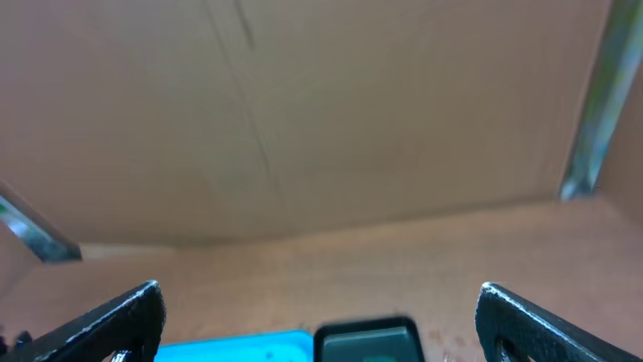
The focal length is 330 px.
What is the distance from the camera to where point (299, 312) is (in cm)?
69.4

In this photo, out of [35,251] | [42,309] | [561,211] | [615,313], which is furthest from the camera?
[35,251]

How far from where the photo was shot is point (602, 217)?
28.42 inches

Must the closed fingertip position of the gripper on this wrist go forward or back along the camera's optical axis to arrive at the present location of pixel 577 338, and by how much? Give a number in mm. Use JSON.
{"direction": "back", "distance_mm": 33}

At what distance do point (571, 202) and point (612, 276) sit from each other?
216 mm

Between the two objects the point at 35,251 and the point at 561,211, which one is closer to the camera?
the point at 561,211

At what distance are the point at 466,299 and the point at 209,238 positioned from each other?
65.2cm

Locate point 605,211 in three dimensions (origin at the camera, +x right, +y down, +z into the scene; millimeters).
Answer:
(650, 73, 732)

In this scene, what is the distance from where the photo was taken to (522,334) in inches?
2.90

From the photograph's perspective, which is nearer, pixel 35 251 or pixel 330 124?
pixel 330 124

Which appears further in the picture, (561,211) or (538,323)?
(561,211)

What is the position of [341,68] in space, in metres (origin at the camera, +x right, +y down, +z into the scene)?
(0.041, -0.200, 0.590)

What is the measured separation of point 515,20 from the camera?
21.07 inches

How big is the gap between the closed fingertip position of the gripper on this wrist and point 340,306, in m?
0.635

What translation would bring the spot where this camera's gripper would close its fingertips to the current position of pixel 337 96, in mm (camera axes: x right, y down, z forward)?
(36, -195, 530)

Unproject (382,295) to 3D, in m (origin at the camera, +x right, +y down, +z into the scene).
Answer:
(0.134, 0.242, 0.683)

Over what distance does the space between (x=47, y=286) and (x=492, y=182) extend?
1247mm

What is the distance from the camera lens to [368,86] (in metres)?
0.612

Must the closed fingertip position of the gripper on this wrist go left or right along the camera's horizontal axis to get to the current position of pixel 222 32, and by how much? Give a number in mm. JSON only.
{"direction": "left", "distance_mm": 164}

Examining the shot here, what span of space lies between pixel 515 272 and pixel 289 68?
0.603 metres

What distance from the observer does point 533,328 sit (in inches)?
2.76

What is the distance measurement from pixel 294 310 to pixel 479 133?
54.0cm

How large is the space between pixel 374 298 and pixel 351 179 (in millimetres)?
262

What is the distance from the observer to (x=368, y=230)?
2.775 ft

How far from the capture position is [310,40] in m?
0.560

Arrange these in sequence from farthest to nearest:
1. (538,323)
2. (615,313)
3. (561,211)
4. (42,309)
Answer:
(42,309) > (561,211) > (615,313) > (538,323)

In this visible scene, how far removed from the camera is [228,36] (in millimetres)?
559
